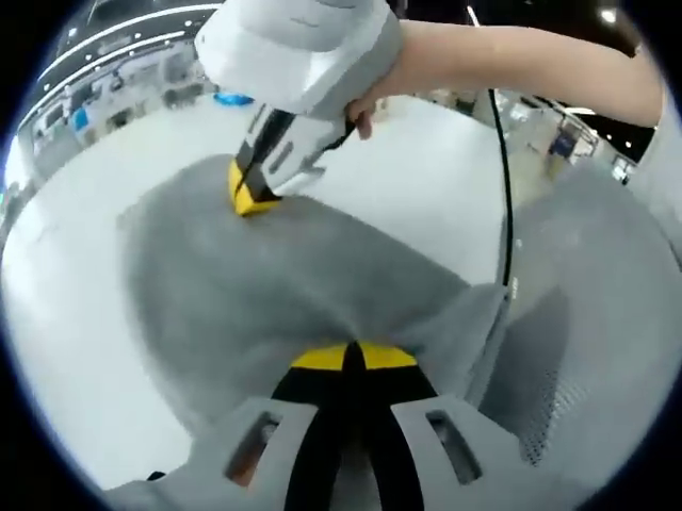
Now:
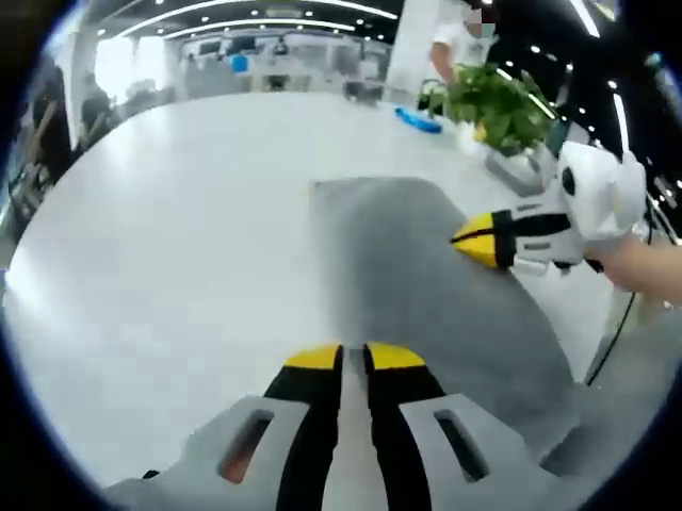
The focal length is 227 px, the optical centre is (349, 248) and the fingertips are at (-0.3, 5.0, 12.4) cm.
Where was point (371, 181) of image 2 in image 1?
[160, 184]
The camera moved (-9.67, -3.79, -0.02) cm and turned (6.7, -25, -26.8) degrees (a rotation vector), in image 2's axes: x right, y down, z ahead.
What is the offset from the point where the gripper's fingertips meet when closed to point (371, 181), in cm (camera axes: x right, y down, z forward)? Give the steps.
Match in image 1: (160, 184)
Lens distortion: too large to triangulate
Depth by eye ≈ 27.4 cm
Right of the camera ≈ 2.8 cm
Down from the camera ≈ -8.4 cm
Offset = (right, down, depth) - fingertips = (2.8, -8.4, 27.4) - (-0.3, 5.0, 12.4) = (3.1, -13.4, 15.0) cm
Between the fingers? no
